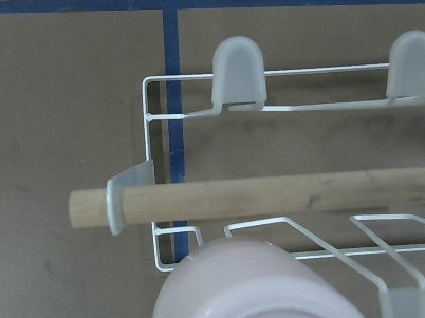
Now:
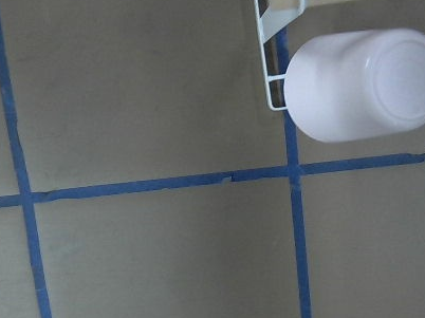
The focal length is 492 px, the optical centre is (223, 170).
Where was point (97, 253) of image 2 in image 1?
out of view
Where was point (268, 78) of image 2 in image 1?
[155, 232]
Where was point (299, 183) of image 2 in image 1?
out of view
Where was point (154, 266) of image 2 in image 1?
out of view
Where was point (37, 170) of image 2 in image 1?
out of view
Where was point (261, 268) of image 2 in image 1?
out of view
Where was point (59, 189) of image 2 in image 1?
out of view
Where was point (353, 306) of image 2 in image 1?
out of view
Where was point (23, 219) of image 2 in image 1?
out of view
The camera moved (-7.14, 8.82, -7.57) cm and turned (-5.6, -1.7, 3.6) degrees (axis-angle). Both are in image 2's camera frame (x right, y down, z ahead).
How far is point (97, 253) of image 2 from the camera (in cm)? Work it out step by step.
Same point in image 1: out of view, so can't triangulate
Depth ≈ 44.2 cm
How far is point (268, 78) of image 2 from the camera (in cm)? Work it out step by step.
Same point in image 1: (155, 232)
Lens distortion: small
Corrected for the turn = (155, 232) rotated by (5.6, 1.7, -3.6) degrees = (173, 187)
Parallax in y = 187 - 78 = 109 px
Pixels from centre = 187 - 170 = 17 px
Depth = (focal length · move down - pixels from centre · move ahead) / parallax = (492 · 8.82 - 17 · (-7.57)) / 109 = (4339.44 - (-128.69)) / 109 = 4468.13 / 109 = 41.0 cm
